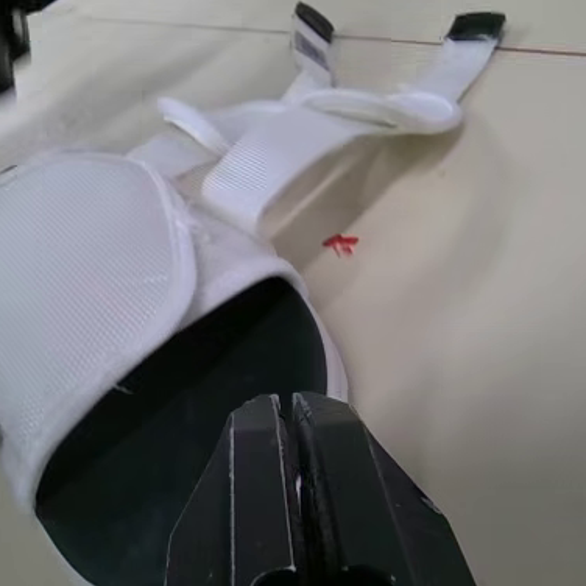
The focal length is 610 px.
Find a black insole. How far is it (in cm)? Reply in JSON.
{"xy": [119, 480], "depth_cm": 15.0}
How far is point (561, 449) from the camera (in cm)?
14.4
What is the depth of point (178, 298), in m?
0.15
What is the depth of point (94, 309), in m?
0.15
